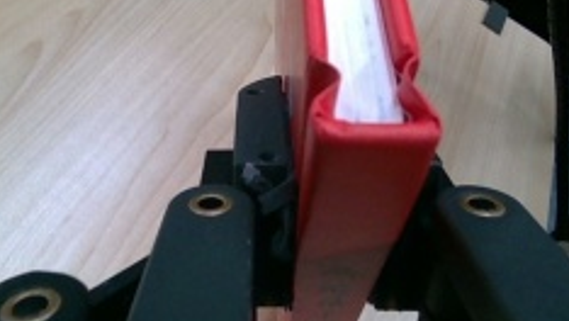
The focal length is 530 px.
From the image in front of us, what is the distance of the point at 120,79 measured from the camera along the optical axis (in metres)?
0.32

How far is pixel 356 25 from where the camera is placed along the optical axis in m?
0.07

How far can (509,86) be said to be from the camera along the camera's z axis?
465mm

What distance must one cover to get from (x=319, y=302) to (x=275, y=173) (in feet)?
0.08

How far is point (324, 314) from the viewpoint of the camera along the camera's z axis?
94 millimetres

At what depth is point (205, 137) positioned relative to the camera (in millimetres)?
318

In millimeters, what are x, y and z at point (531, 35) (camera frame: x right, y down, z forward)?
(243, -124, 522)

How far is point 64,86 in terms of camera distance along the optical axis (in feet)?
0.98

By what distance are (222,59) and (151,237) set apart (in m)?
0.14

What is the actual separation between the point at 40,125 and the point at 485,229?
0.26 m

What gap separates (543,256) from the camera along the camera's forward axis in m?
0.07

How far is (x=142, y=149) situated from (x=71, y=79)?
0.06 metres

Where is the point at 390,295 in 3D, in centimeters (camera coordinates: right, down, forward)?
(1.7, 2.2, 9.0)

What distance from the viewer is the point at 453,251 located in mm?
72

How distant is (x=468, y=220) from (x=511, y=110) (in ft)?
1.35

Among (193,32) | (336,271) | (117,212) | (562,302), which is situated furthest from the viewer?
(193,32)

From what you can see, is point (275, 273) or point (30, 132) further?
point (30, 132)

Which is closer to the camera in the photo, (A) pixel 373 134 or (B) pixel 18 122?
(A) pixel 373 134

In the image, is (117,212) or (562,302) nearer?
(562,302)

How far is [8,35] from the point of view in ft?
0.98

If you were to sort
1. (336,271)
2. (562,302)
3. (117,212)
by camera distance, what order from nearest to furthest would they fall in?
(562,302) < (336,271) < (117,212)

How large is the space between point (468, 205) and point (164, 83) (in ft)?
0.90

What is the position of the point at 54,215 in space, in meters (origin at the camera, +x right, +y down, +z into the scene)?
(-0.115, 0.027, 0.261)
